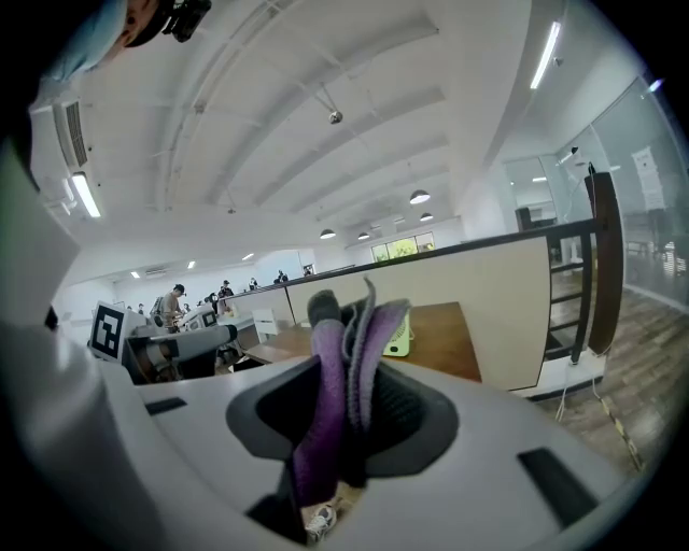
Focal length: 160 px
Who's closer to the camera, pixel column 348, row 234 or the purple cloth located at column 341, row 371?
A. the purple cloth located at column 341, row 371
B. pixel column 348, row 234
A
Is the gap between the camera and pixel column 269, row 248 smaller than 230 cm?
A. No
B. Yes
A
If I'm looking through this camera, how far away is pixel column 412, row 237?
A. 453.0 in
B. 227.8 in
B
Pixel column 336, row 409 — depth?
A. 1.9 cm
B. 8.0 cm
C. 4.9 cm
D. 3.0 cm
B
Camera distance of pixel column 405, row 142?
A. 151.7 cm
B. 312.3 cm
B
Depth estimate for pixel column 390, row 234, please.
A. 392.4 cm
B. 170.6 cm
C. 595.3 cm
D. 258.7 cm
C
